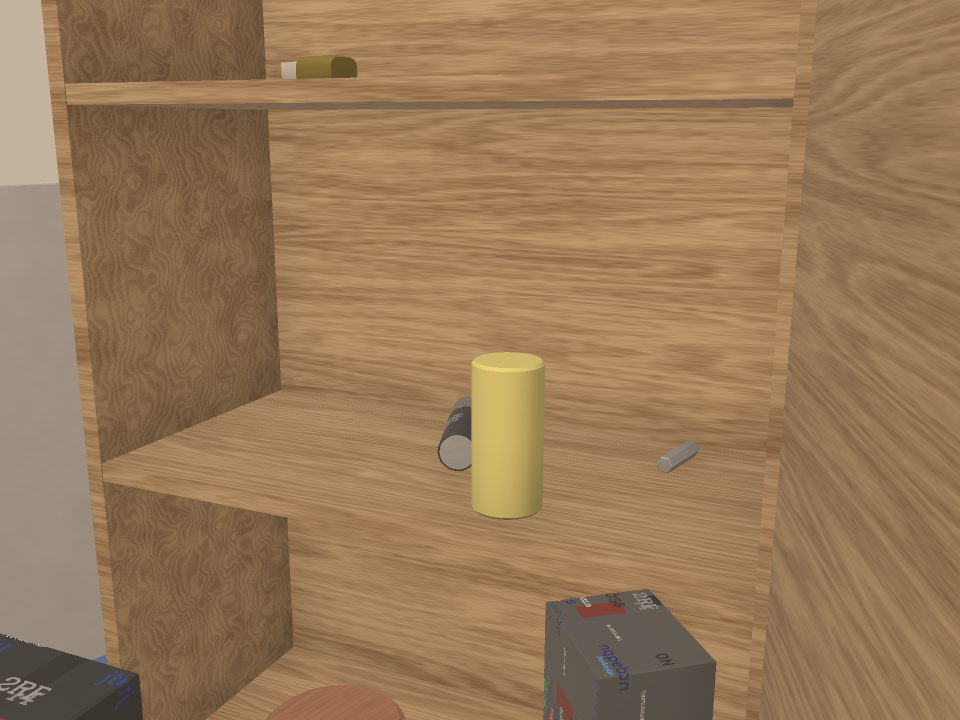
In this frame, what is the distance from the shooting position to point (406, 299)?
0.602m

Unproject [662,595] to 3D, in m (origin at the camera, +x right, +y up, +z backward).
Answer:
(0.109, -0.141, -0.574)

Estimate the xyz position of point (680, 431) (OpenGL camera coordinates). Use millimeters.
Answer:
(115, -41, -547)

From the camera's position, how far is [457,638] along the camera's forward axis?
0.642m

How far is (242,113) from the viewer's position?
1.939 ft

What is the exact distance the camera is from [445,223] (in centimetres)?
57.9

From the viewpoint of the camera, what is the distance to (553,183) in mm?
546

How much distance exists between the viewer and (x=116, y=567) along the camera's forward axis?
0.531m

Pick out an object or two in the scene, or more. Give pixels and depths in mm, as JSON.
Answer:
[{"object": "battery", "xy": [457, 437], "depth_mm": 499}]

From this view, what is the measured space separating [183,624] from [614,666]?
0.276 meters

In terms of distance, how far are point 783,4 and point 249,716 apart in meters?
0.527

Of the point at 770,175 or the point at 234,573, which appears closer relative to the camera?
the point at 770,175

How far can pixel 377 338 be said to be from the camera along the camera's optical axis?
24.29 inches

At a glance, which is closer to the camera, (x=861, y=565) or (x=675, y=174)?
(x=861, y=565)

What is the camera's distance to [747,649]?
1.834 feet

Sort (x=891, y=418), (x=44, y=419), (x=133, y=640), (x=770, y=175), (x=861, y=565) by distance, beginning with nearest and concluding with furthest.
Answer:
(x=891, y=418) < (x=861, y=565) < (x=770, y=175) < (x=133, y=640) < (x=44, y=419)

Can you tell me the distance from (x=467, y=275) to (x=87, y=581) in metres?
0.685

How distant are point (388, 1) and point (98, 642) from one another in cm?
81.0
